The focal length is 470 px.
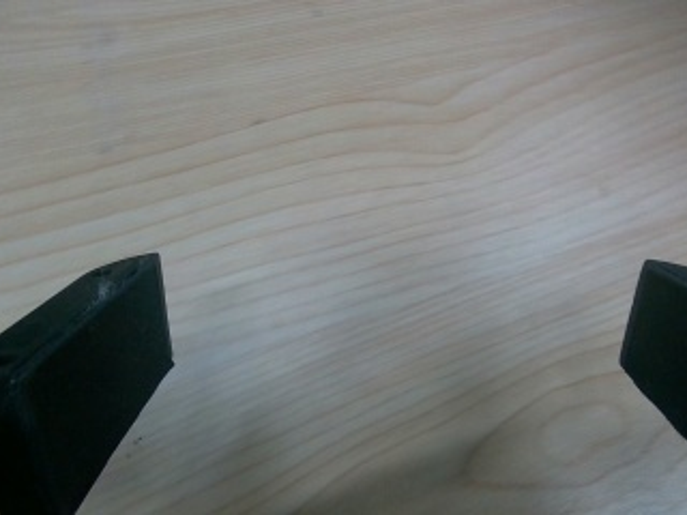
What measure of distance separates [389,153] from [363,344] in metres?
0.07

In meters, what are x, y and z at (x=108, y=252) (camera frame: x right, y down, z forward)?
(-0.073, -0.002, 0.145)

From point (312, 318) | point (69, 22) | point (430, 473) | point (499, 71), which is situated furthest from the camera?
point (69, 22)

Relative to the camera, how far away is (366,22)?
0.662 ft

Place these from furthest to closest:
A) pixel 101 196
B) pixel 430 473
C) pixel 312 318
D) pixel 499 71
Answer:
pixel 499 71 → pixel 101 196 → pixel 312 318 → pixel 430 473

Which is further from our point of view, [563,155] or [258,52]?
[258,52]

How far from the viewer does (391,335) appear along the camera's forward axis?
129 mm

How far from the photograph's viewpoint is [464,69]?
0.18 m

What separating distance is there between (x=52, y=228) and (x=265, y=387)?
0.09 meters

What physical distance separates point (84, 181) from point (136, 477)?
0.10 m

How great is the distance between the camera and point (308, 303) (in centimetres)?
13.5

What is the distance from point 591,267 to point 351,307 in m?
0.07

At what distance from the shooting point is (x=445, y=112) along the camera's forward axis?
0.17 meters

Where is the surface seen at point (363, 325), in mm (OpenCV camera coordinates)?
(6, 19, 131)

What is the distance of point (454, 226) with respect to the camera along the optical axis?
0.15 m

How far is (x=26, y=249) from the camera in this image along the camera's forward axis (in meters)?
0.15

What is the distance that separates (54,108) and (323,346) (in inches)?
5.59

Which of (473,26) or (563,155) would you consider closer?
(563,155)

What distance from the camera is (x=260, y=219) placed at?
5.89 inches

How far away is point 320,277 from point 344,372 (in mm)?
29

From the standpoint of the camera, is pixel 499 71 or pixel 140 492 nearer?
pixel 140 492

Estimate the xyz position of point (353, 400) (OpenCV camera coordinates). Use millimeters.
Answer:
(3, 37, 120)

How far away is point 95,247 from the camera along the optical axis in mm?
146
